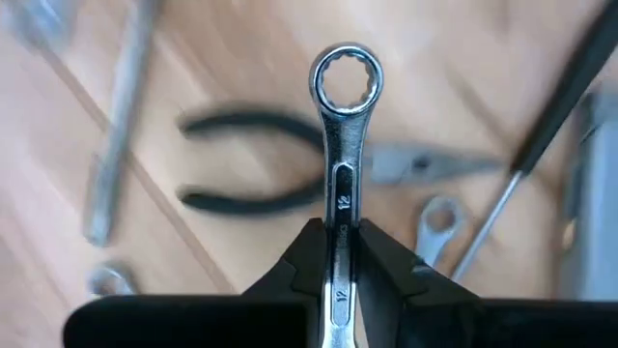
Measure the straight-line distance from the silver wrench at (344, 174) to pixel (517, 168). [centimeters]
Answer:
11.0 cm
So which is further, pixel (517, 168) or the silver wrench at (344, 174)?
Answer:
pixel (517, 168)
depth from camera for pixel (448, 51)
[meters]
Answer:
0.156 m
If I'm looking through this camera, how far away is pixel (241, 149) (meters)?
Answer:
0.160 m
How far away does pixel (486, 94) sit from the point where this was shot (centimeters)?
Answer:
15.6 cm
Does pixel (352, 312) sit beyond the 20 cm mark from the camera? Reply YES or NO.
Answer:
NO
